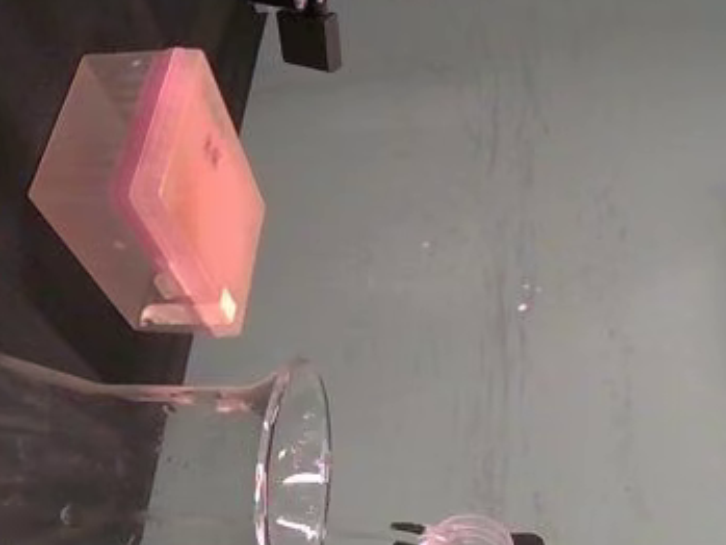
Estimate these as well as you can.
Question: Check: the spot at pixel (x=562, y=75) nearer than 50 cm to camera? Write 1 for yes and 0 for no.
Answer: 0

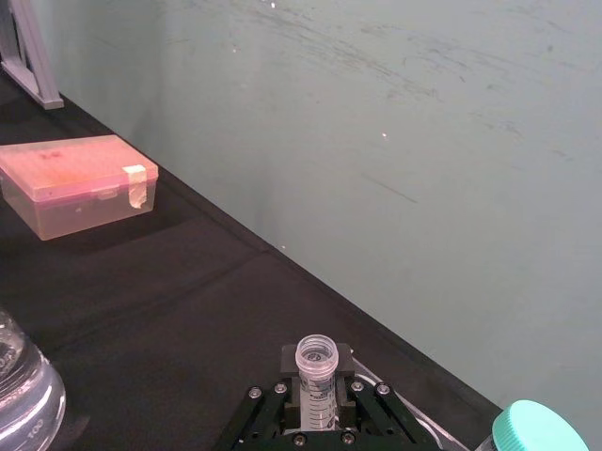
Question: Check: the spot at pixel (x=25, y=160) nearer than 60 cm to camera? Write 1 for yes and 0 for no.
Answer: 1

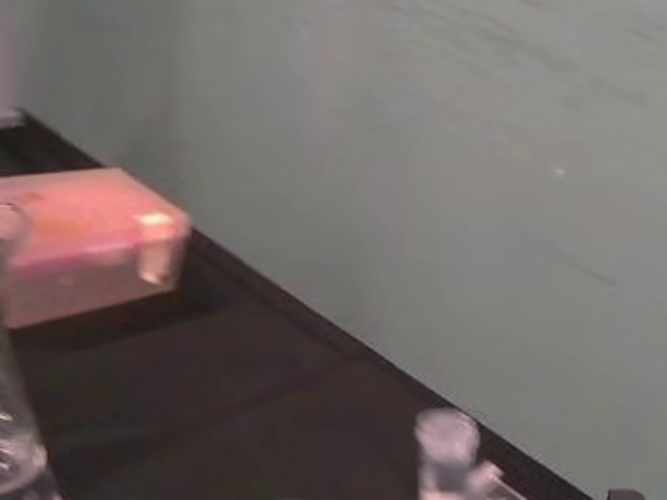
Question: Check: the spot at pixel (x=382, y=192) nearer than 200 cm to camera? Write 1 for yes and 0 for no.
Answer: 1

